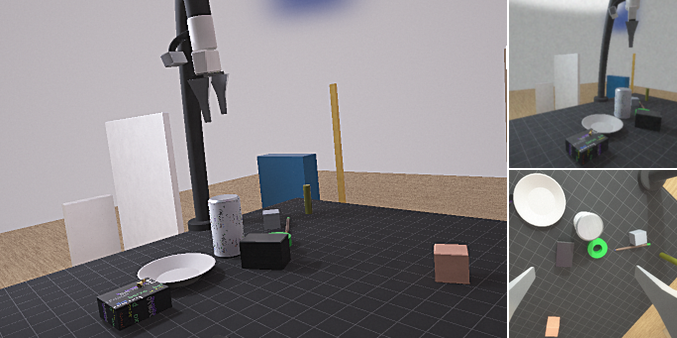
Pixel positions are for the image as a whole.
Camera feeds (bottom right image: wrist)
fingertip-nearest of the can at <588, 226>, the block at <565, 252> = the can
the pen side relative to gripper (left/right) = right
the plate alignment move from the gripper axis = left 5.3in / up 3.4in
